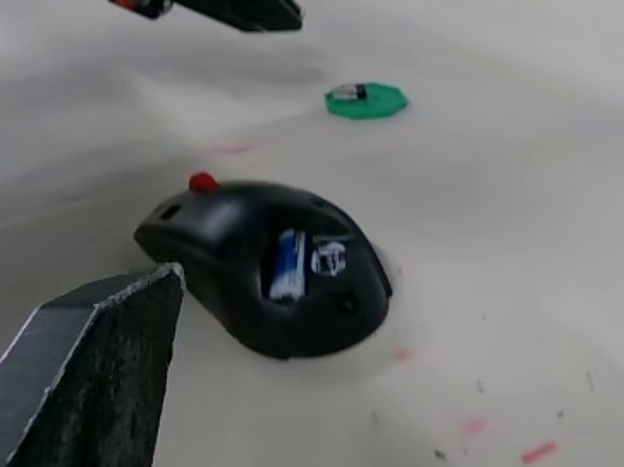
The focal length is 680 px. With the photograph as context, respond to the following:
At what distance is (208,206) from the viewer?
0.835 ft

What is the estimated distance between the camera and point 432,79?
0.42 m

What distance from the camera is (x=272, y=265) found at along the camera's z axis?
0.23 metres

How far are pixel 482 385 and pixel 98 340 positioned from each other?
6.07 inches

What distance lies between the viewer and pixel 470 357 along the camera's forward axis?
0.702 ft

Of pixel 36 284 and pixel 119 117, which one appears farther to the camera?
pixel 119 117

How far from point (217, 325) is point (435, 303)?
0.08 metres

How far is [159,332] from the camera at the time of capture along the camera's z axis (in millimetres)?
93

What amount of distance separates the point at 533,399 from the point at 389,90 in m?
0.25

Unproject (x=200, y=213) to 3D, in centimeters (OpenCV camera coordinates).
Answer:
(-4.2, -0.7, 25.3)

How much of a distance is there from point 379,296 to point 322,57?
283mm

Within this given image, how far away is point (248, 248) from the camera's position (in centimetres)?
23.4

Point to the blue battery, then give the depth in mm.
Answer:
(287, 261), 231 mm

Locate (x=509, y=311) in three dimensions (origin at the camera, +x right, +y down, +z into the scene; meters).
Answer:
(0.069, 0.028, 0.232)

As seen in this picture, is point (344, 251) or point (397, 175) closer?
point (344, 251)

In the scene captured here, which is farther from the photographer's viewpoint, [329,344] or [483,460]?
[329,344]

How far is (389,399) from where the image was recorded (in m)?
0.20

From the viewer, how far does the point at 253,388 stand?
20.9 cm
